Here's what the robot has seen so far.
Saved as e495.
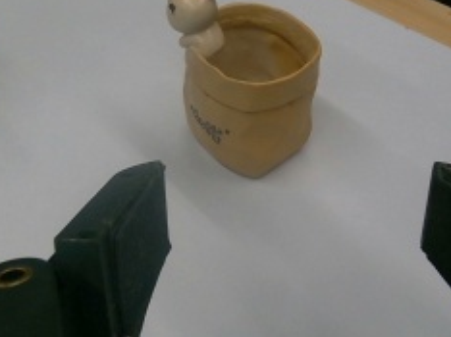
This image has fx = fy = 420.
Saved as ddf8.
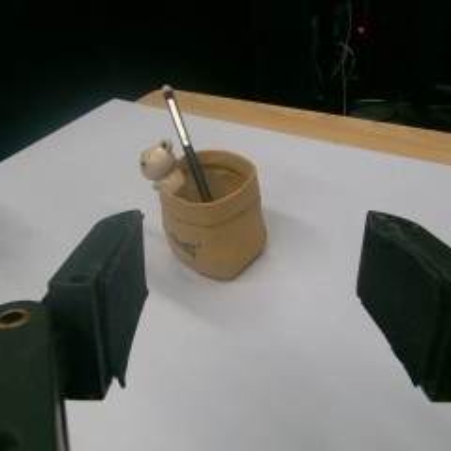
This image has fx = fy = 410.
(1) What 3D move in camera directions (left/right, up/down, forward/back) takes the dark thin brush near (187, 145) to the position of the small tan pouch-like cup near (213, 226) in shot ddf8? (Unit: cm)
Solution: right: 2.1, down: 6.4, back: 3.7
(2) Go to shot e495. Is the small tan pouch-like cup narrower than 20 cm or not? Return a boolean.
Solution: true
